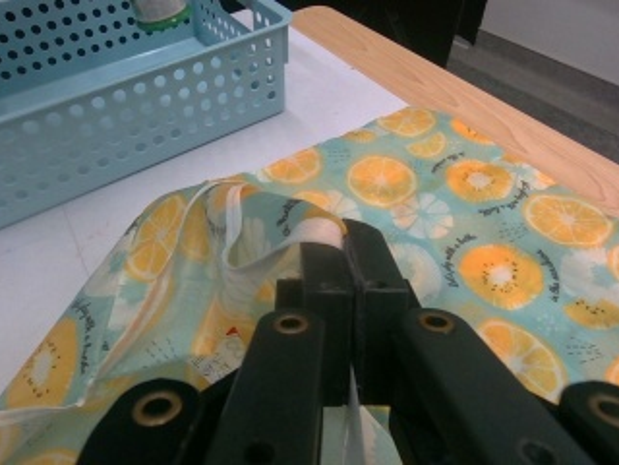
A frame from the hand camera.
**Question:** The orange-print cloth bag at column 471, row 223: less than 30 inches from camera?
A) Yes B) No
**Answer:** A

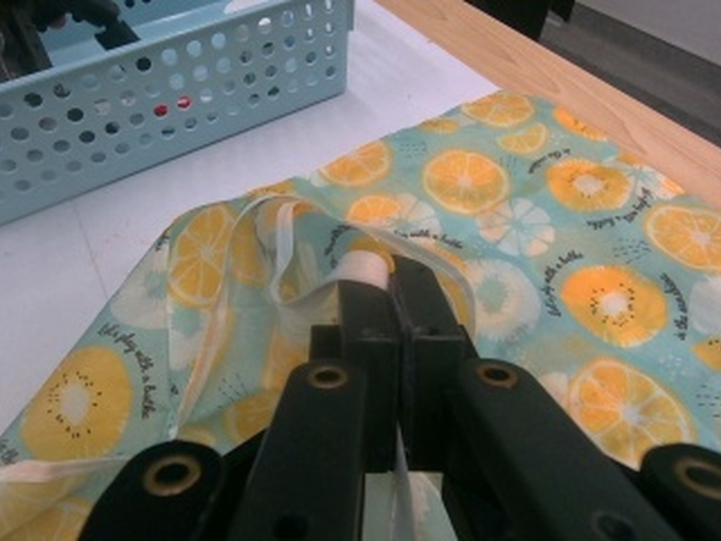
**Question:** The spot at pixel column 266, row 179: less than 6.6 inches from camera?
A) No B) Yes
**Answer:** A

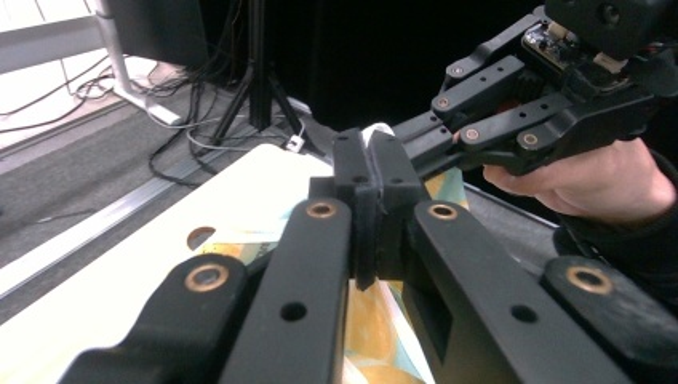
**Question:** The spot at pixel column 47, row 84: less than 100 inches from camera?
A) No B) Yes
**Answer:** B

